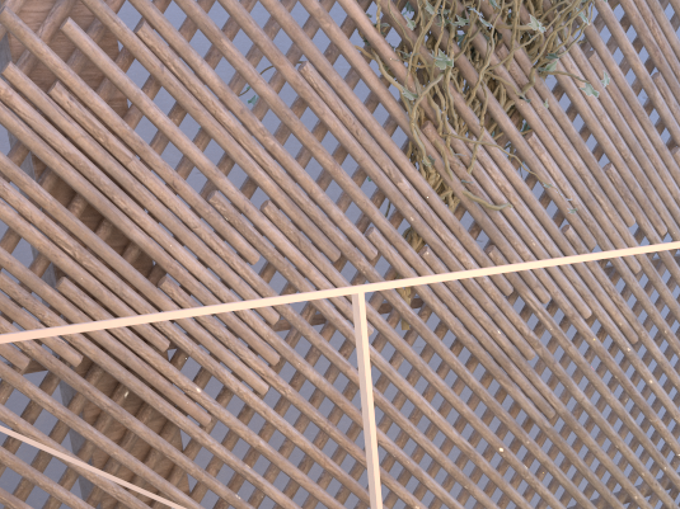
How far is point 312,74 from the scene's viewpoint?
9.44 ft

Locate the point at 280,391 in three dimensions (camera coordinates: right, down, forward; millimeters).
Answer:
(-157, 339, 2807)

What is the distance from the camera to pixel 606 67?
348cm

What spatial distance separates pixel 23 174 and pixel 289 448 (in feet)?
3.07

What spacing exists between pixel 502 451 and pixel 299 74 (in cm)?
120

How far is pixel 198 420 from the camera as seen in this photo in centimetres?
267

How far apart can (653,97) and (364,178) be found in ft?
3.53

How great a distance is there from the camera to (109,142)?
2.58 meters

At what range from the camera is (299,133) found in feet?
9.38

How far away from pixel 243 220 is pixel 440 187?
2.17 ft

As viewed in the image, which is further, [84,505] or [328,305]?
[328,305]

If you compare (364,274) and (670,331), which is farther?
(670,331)

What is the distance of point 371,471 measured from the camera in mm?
1317

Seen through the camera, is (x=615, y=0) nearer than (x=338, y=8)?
Yes

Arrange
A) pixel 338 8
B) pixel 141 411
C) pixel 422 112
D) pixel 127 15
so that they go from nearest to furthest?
pixel 141 411 < pixel 422 112 < pixel 127 15 < pixel 338 8

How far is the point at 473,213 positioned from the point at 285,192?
2.00ft

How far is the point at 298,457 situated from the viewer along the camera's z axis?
14.7 ft

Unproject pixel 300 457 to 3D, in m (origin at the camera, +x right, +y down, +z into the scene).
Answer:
(-0.17, 0.81, 4.47)

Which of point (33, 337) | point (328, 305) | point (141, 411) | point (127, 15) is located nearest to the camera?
point (33, 337)

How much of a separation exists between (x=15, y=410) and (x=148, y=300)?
1.52 m

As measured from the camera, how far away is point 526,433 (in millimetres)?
3303

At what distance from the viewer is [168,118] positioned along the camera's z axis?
2.66 metres

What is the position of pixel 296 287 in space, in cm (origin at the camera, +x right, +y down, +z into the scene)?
(-11, 8, 285)
